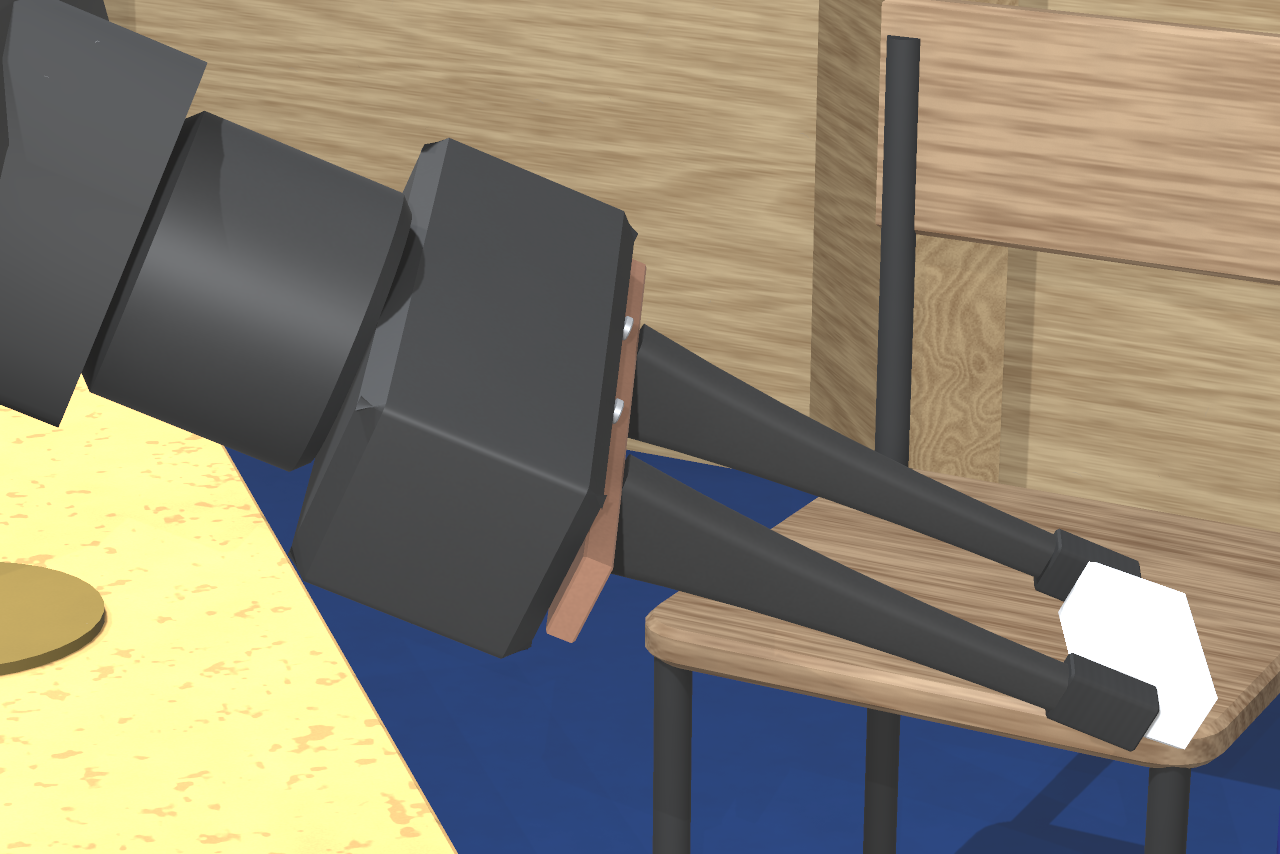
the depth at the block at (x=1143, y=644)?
Depth: 2.3ft.
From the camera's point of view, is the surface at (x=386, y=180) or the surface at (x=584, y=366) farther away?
I think the surface at (x=386, y=180).
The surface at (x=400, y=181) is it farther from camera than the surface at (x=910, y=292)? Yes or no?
Yes.
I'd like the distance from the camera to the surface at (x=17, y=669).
I'd say 3.6ft.
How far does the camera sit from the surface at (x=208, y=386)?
Estimated at 2.1ft.
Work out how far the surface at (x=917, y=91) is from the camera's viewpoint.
8.7ft from the camera.
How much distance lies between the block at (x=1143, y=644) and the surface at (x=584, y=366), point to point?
I'd say 0.4ft.
